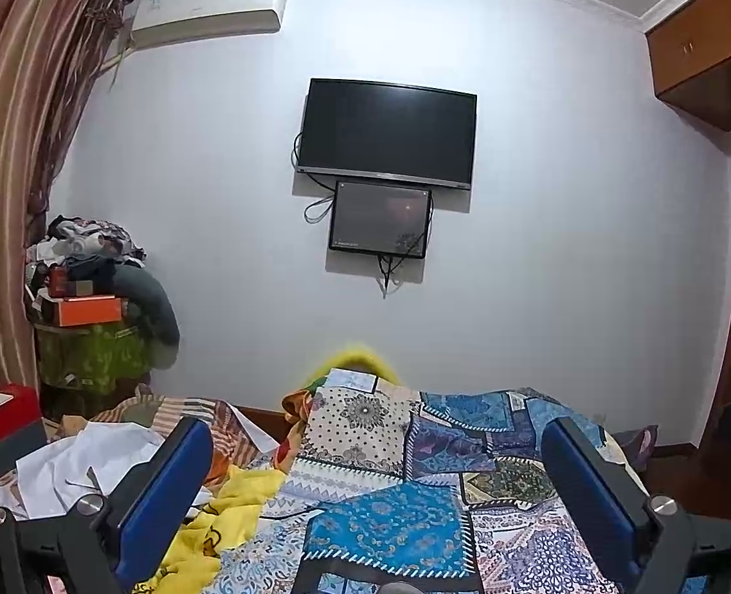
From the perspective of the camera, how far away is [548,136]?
1.600m

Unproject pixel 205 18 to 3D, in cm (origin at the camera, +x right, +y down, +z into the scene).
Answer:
(-79.8, -137.8, 147.5)

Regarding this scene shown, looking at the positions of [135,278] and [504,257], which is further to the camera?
[504,257]

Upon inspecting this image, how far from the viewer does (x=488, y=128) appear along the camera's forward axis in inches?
63.35

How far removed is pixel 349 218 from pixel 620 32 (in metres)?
1.921

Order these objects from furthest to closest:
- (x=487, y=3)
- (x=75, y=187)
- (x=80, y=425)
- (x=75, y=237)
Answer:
(x=75, y=187) > (x=487, y=3) > (x=75, y=237) > (x=80, y=425)

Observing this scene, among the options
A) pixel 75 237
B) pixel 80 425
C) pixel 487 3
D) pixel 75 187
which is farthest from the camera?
pixel 75 187

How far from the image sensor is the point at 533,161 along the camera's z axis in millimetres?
1615

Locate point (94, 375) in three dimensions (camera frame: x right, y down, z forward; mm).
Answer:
(-1087, 304, 1290)

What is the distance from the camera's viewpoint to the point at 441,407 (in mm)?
970

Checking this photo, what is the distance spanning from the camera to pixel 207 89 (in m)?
1.634

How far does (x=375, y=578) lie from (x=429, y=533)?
0.377 feet

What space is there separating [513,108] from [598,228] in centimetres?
69.6

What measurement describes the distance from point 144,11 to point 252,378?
6.740 ft

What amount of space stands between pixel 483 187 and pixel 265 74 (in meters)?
1.145

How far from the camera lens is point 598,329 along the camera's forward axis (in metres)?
1.679

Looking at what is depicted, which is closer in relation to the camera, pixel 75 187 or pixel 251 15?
pixel 251 15

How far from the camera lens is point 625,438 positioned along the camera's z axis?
5.076 ft

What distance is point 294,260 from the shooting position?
1701 millimetres

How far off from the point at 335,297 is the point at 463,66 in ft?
4.052

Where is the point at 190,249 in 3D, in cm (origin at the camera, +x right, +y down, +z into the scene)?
(-81.4, -22.3, 170.7)

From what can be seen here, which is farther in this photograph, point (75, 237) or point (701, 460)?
point (701, 460)

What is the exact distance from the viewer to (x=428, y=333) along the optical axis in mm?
1713
